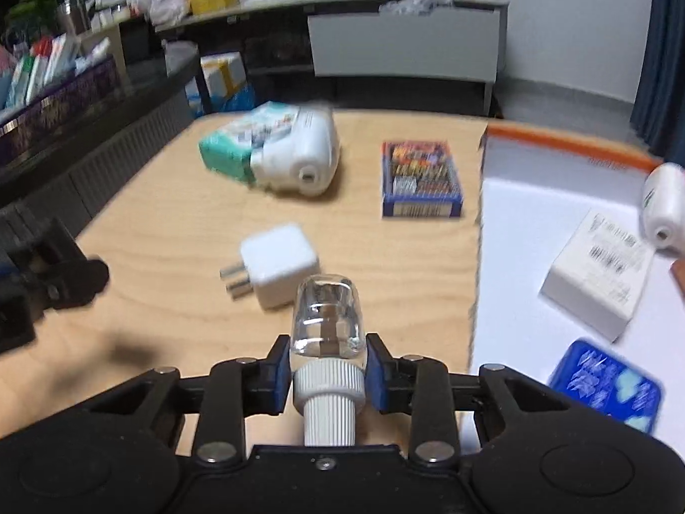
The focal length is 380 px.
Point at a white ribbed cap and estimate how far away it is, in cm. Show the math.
Position in the image: (329, 385)
Edges: (293, 401), (364, 401)
Apparent size = 364 - 293 = 71 px
Actual size ≈ 2.2 cm
Distance from the camera = focal length · actual size / apparent size = 380 · 2.2 / 71 = 11.8 cm
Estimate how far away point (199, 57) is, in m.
0.608
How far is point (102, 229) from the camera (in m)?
0.311
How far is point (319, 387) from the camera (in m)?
0.108
